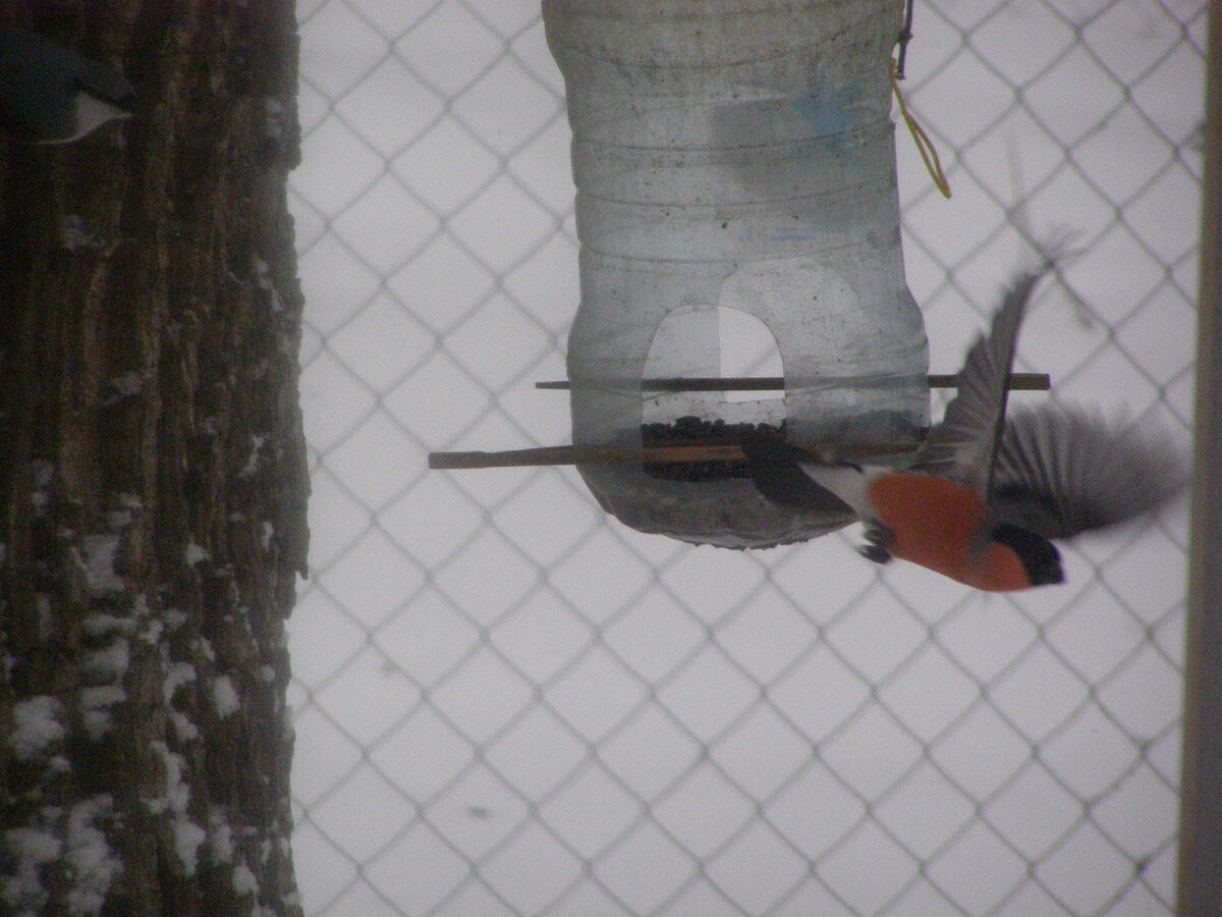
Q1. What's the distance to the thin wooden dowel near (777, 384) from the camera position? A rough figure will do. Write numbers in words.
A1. seventy-eight centimetres

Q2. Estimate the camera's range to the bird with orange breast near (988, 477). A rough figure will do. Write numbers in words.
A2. seventy-seven centimetres

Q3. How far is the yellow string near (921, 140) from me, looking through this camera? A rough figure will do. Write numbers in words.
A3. eighty-two centimetres

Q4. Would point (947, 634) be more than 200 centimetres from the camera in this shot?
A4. no

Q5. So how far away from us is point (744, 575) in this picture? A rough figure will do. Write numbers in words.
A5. ninety-five centimetres

